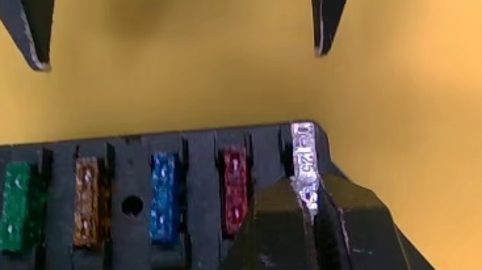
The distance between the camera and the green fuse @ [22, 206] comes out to 11 cm.
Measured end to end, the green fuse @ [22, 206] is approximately 2 cm.
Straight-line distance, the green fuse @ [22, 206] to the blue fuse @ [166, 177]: 3 cm.
